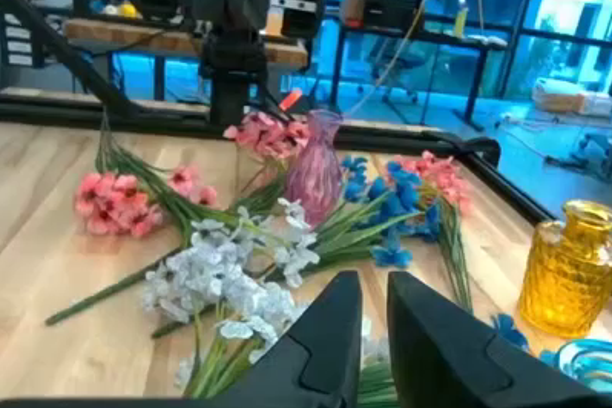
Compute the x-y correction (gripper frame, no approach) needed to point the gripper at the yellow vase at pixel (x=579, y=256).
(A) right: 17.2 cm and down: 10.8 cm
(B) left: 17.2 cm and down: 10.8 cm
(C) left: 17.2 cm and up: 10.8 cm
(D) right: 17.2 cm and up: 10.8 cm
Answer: A
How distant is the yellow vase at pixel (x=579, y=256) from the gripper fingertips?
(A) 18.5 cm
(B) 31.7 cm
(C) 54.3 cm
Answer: B
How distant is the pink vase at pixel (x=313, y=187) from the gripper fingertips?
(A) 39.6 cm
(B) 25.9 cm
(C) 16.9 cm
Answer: A
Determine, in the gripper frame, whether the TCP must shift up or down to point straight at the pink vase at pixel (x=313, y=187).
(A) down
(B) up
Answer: A
